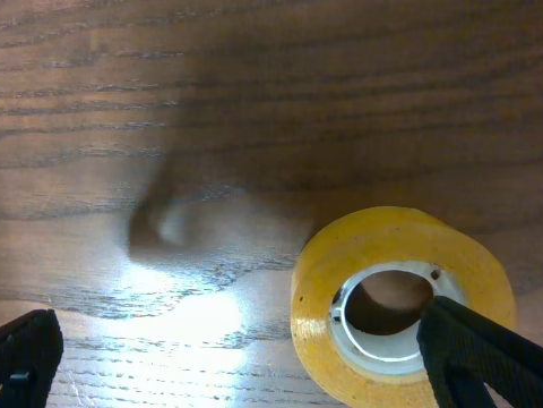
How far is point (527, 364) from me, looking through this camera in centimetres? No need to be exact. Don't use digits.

seven centimetres

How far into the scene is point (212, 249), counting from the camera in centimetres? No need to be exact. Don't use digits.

twelve centimetres

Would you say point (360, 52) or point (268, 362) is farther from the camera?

point (268, 362)

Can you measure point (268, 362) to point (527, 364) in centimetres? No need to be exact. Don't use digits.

eight centimetres

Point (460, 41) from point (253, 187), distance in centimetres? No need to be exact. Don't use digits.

seven centimetres

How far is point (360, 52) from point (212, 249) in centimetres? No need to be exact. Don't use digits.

seven centimetres

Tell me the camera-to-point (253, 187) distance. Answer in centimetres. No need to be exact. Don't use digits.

eleven centimetres

